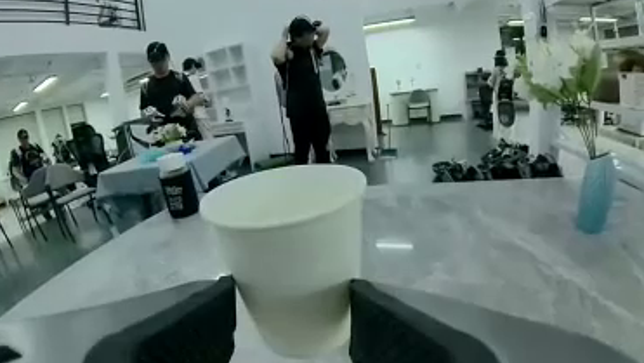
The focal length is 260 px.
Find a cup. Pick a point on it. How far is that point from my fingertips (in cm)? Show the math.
Where the fingertips would meet: pixel (276, 277), depth ≈ 10.7 cm
Cup: pixel (287, 249), depth ≈ 8.3 cm
Ahead = object depth - fingertip depth = 8.3 - 10.7 = -2.4 cm
Right of the fingertips ≈ 0.5 cm
Down from the fingertips ≈ -2.2 cm
Total distance = √(ahead² + right² + down²) = √((-2.4)² + 0.5² + (-2.2)²) = 3.3 cm
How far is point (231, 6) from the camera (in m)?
3.65
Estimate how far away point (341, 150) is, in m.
3.54
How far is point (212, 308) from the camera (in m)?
0.08
